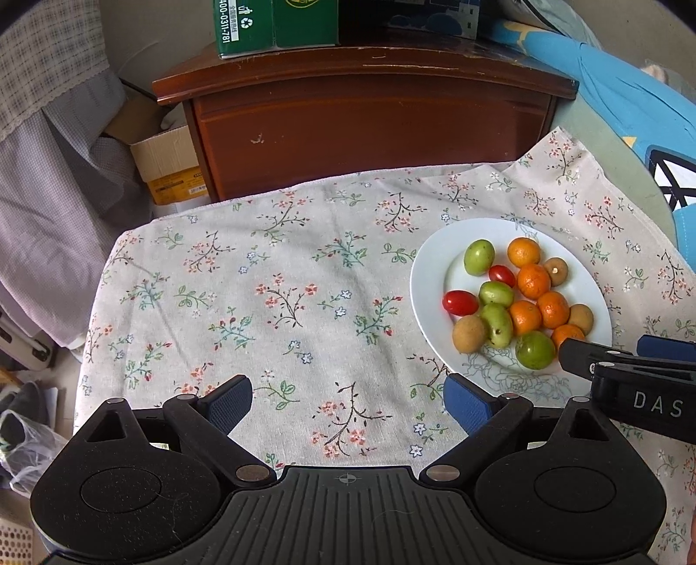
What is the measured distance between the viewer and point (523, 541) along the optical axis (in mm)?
37

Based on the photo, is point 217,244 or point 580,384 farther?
point 217,244

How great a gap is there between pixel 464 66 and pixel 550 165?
0.175 metres

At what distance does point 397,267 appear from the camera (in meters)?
0.295

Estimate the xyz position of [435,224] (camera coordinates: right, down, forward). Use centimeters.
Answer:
(9.0, -8.0, 32.6)

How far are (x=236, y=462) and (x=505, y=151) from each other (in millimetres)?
456

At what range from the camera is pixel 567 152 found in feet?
0.987

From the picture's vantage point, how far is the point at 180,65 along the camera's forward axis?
261mm

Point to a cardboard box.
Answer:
[167,167]

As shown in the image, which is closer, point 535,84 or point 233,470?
point 233,470

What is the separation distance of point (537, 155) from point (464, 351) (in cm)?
30.1

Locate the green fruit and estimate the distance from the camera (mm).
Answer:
(480,257), 266 mm

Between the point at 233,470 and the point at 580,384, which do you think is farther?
the point at 580,384

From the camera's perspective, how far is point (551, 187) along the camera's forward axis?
35.9 centimetres

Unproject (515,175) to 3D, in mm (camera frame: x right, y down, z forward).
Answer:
(229, -173, 383)

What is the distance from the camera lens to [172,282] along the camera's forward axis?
0.939 feet

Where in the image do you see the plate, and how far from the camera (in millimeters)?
[435, 269], 279 millimeters

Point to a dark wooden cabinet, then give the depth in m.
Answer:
(374, 126), 0.323 m

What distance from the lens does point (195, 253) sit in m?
0.309

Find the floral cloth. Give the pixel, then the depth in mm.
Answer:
(261, 304), 272 mm

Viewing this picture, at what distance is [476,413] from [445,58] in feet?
1.056

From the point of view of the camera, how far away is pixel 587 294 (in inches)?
10.31
